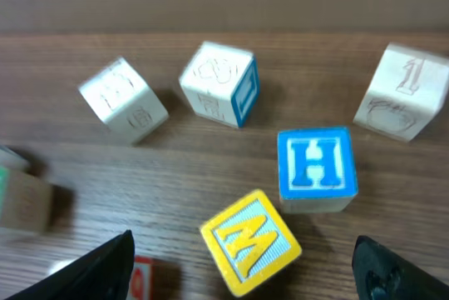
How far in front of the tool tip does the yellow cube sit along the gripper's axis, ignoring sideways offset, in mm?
About 11mm

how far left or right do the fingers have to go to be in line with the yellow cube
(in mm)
Right: 5mm

